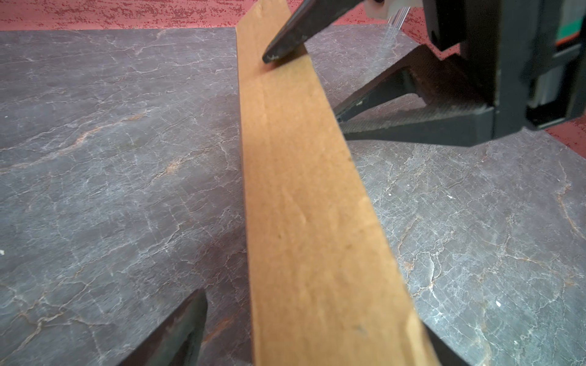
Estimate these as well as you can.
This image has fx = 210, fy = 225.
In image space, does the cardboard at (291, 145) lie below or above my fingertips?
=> Above.
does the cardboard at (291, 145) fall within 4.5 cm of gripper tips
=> No.
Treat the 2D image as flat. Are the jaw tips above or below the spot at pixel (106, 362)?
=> Above.
